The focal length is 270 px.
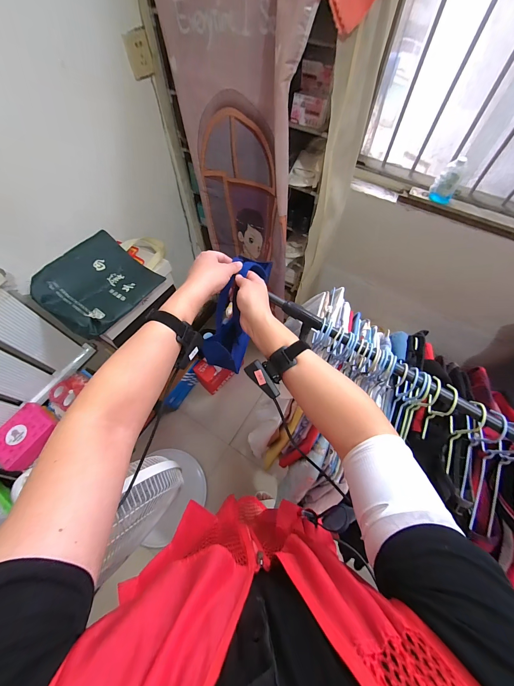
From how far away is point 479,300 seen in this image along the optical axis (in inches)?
50.74

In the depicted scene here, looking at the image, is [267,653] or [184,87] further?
[184,87]

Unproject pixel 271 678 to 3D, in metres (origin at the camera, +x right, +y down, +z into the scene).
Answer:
(0.009, 0.209, 0.166)

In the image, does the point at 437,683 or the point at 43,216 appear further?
the point at 43,216

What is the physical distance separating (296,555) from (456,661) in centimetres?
16.4

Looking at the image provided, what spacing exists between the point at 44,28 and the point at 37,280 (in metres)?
0.61

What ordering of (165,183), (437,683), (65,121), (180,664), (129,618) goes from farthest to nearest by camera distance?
(165,183) > (65,121) > (129,618) > (180,664) > (437,683)

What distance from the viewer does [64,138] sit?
77.1 cm

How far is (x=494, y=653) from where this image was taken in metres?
0.17

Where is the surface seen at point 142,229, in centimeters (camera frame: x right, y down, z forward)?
(-47.0, -46.5, 109.5)

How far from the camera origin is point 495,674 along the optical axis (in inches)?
6.32

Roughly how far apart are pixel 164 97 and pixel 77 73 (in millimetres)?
276

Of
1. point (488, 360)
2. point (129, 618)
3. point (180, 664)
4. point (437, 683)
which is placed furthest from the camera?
point (488, 360)

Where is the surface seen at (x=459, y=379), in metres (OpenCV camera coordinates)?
(0.484, 0.087, 0.637)

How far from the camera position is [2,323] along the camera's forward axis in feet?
2.59

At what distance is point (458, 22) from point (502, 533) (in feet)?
4.42

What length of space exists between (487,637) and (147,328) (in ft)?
1.39

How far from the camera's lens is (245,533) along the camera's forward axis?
427mm

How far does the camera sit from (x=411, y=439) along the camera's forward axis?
58.1 centimetres

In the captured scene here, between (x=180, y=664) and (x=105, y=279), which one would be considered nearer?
(x=180, y=664)

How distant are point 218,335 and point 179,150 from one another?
2.830 feet

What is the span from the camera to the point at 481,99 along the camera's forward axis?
2.804 ft

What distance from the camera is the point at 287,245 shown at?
3.965 feet
